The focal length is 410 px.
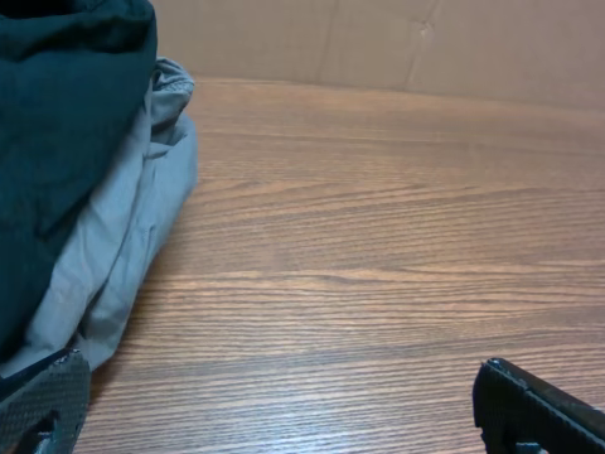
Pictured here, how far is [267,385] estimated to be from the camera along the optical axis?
0.250 metres

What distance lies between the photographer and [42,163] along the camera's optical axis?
16.5cm

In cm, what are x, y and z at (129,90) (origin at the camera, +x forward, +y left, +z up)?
(20.8, 9.0, 7.1)

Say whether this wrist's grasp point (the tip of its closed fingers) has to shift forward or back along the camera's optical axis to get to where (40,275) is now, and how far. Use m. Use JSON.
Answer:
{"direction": "forward", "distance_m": 0.069}

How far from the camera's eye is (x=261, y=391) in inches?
9.71

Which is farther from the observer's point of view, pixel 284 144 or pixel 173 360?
pixel 284 144

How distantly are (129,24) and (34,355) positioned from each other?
0.175 m

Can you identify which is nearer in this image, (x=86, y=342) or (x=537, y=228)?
(x=86, y=342)

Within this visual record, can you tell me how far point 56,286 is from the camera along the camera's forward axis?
0.171m

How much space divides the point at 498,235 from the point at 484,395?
36.0 cm

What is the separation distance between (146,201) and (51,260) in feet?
0.196

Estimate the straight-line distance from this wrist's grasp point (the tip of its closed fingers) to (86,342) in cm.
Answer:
13.7

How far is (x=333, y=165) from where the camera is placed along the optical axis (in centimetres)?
45.6

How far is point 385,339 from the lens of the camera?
293 millimetres

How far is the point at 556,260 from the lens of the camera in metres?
0.403

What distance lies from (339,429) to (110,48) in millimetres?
247

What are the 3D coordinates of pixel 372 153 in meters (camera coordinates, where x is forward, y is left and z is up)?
(0.495, -0.083, 0.088)

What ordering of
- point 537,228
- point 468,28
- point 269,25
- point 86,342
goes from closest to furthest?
point 86,342 → point 537,228 → point 269,25 → point 468,28

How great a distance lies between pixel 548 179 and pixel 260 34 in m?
0.426

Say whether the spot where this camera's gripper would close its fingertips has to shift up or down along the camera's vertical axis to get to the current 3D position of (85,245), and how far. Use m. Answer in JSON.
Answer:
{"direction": "up", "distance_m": 0.025}

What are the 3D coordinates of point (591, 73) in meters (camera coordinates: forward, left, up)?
(0.740, -0.511, 0.271)

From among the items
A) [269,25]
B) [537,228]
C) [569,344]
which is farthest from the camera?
[269,25]

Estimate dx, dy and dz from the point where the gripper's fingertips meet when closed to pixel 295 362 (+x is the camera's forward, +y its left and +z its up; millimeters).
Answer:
(171, 0, -54)

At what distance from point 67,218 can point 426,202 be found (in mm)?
349

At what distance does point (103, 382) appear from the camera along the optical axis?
23.0cm

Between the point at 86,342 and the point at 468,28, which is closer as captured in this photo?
the point at 86,342

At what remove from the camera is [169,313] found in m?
0.274
